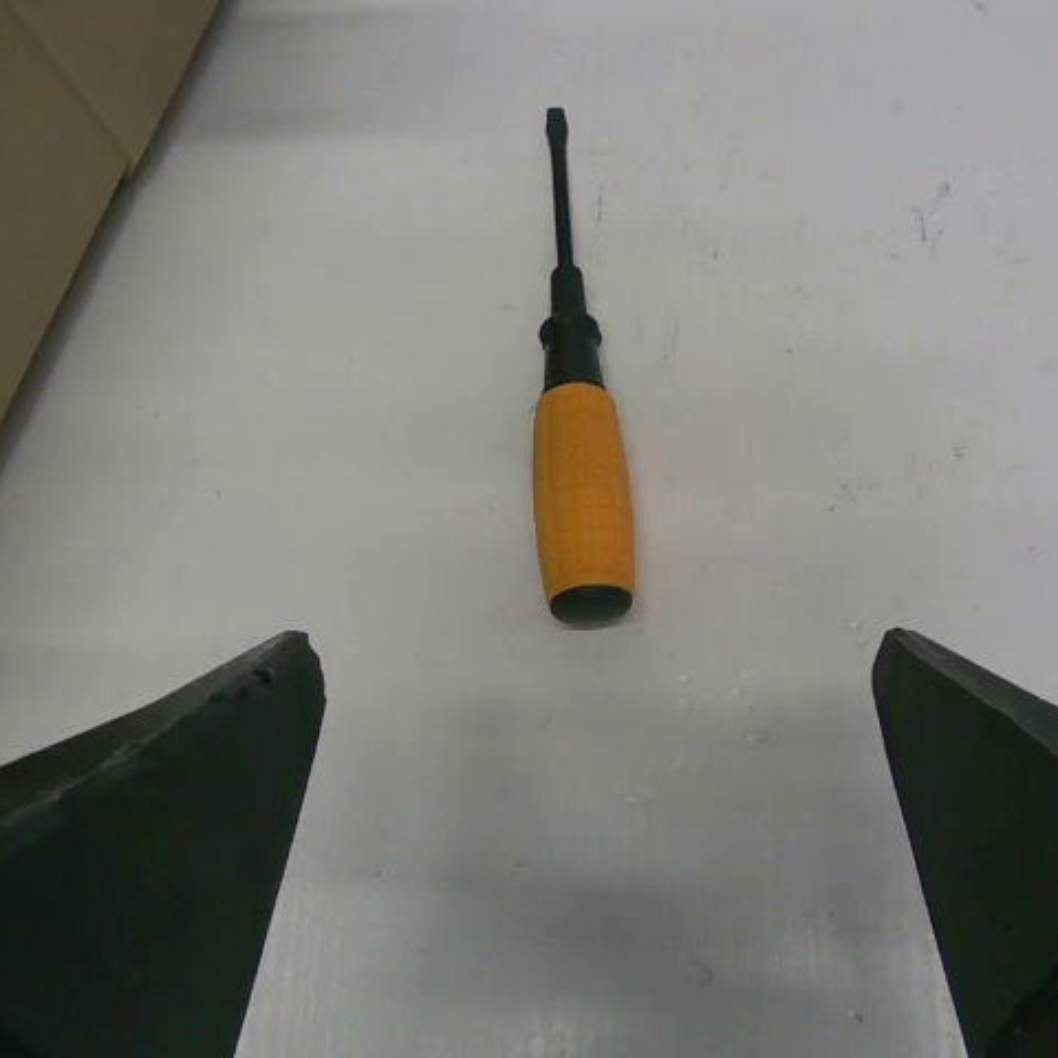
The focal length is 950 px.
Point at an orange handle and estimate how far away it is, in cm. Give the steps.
Position in the image: (585, 508)
Opposite edges: (576, 383), (588, 621)
Apparent span = √((588 - 576)² + (621 - 383)²) = 238 px
Actual span ≈ 5.6 cm
Depth = focal length × actual span / apparent span = 950 × 5.6 / 238 = 22.4 cm
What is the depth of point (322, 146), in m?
0.285
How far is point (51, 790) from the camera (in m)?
0.084
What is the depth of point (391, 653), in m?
0.222
